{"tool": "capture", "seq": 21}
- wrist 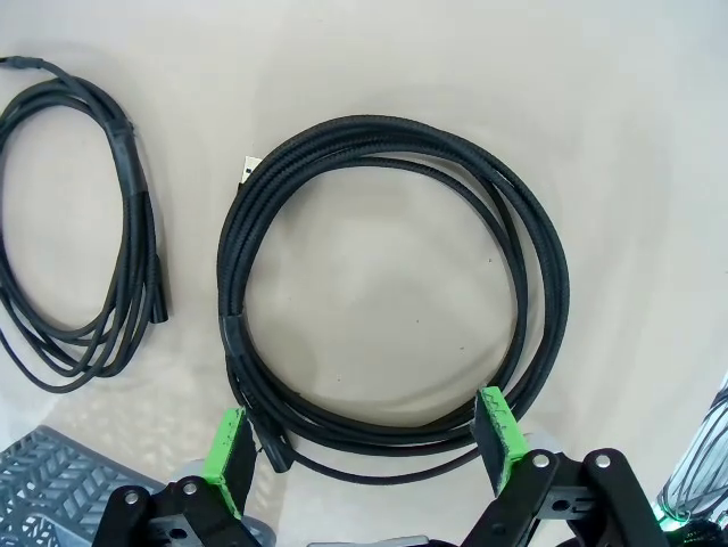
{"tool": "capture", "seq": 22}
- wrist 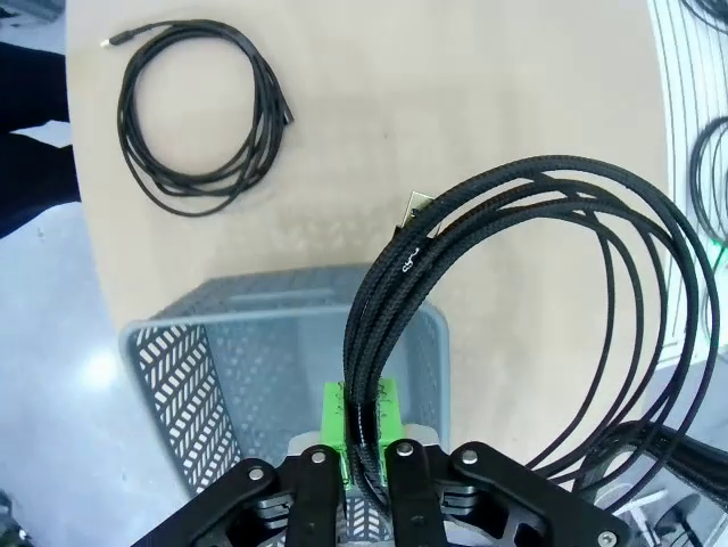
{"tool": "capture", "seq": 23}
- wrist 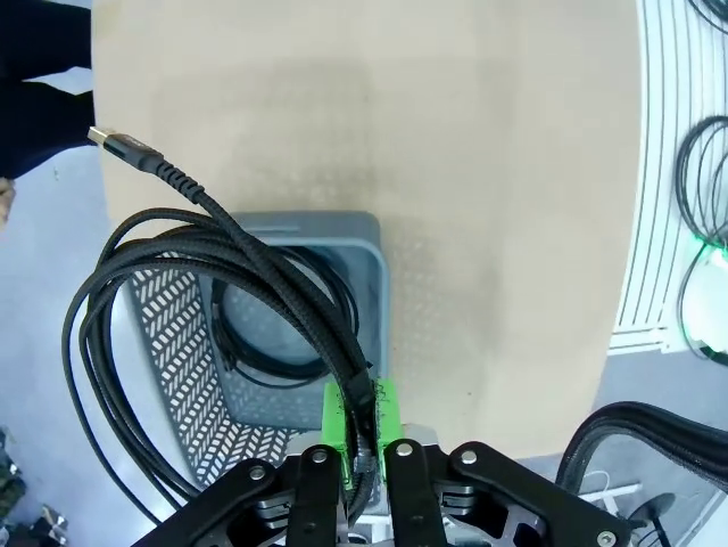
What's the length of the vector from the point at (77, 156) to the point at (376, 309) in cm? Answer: 138.3 cm
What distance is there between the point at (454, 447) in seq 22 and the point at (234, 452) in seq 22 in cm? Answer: 24.3 cm
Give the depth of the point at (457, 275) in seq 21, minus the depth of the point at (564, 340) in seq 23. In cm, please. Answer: -25.9 cm
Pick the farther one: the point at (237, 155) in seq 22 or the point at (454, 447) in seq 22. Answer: The point at (454, 447) in seq 22
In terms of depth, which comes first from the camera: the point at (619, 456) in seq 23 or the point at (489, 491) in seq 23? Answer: The point at (489, 491) in seq 23
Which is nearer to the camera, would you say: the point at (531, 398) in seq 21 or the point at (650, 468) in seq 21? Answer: The point at (531, 398) in seq 21
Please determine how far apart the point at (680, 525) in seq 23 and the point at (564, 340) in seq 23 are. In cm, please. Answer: 322.3 cm
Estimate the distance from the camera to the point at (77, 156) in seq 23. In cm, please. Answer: 115.5 cm
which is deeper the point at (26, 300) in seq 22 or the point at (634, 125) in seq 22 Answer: The point at (26, 300) in seq 22
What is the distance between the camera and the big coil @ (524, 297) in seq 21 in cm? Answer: 18.6 cm
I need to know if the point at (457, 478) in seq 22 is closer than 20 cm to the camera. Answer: Yes
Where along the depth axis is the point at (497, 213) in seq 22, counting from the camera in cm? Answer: 11.7 cm
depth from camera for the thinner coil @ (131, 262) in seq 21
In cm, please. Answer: 16.7 cm
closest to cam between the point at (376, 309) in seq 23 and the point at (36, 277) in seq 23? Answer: The point at (376, 309) in seq 23
